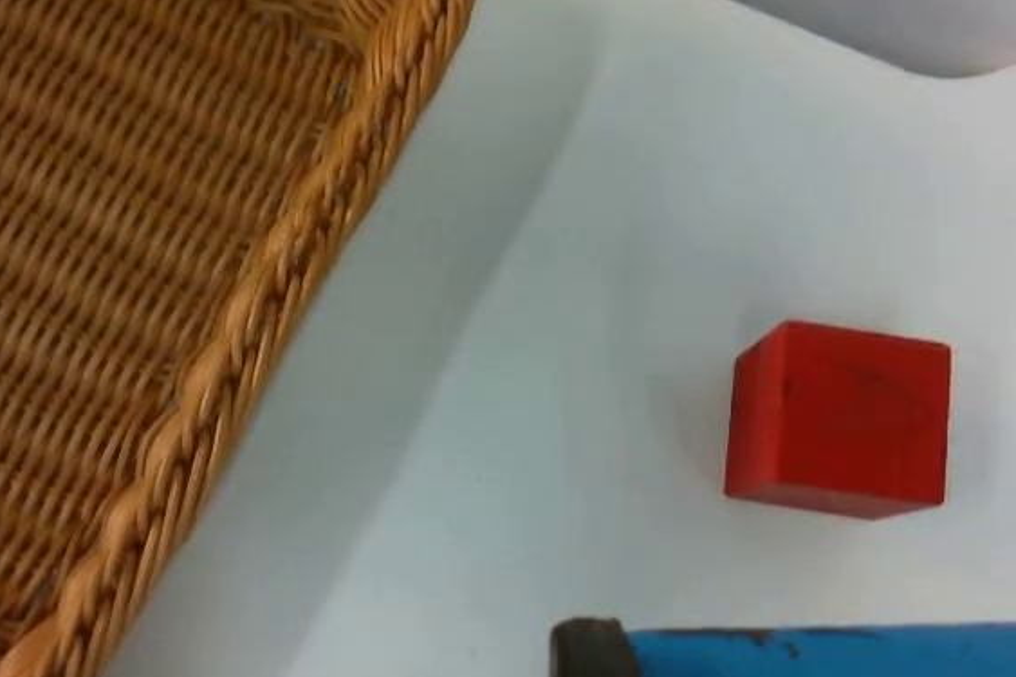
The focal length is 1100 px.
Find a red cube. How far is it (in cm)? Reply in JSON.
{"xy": [836, 408], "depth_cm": 31.9}
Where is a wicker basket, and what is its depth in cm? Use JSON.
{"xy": [130, 138], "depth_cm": 36.7}
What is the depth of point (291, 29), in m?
0.38
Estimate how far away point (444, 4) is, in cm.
32.5
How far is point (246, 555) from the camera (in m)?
0.35
